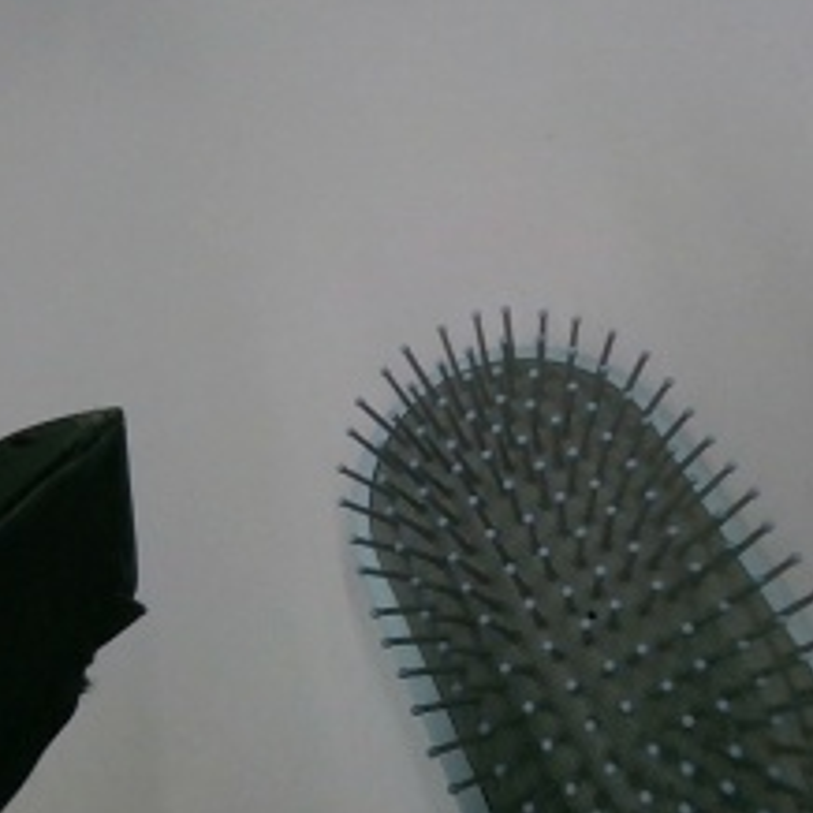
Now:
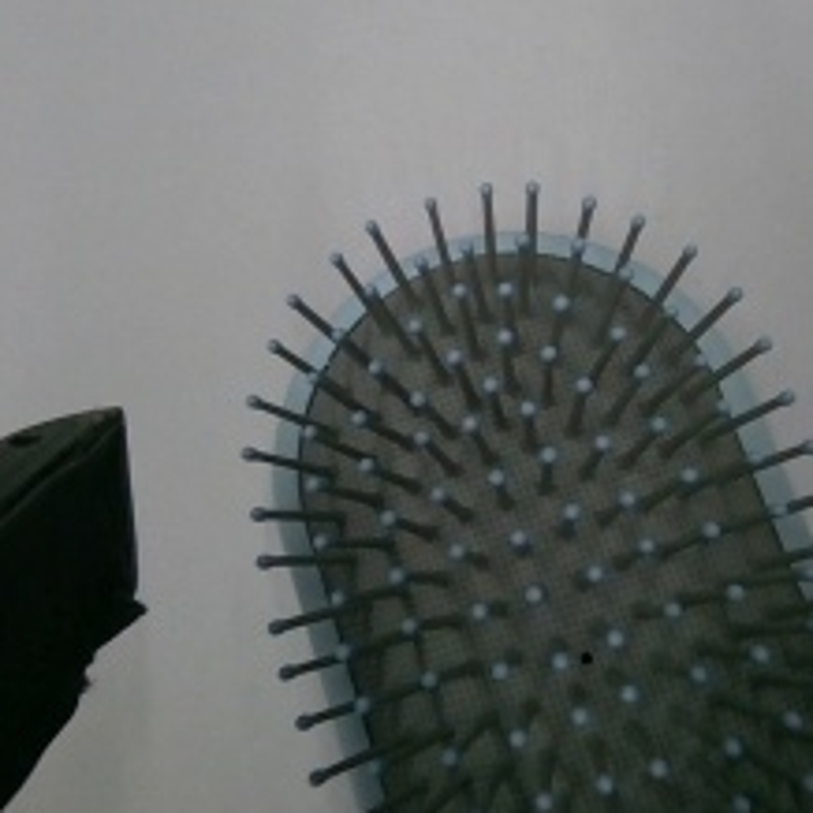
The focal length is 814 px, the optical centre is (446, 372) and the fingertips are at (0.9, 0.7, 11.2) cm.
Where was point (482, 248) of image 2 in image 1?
[485, 345]
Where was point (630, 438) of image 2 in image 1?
[613, 489]
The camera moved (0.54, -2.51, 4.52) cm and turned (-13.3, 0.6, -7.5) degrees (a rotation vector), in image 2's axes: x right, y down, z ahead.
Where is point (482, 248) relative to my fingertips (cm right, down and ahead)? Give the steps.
In image 1: (485, 345)
Lens distortion: small
Without the rotation = (485, 345) rotated by (13.3, -0.6, 7.5) degrees = (494, 157)
Disparity in y = 157 - 248 = -91 px
Pixels from centre = 157 - 372 = -215 px
Depth = (focal length * move down - pixels from centre * move ahead) / disparity = (814 * (-2.51) - (-215) * 4.52) / (-91) = (-2043.14 - (-971.8)) / (-91) = -1071.34 / (-91) = 11.8 cm
Right of the camera = (x - centre x) * depth / focal length = (482 - 446) * 11.8 / 814 = 0.5 cm
Down from the camera = (y - centre y) * depth / focal length = (248 - 372) * 11.8 / 814 = -1.8 cm
From the fingertips = (right, down, depth) - fingertips = (0.5, -1.8, 11.8) - (0.9, 0.7, 11.2) = (-0.4, -2.5, 0.6) cm
Is that point where the fingertips would close? no
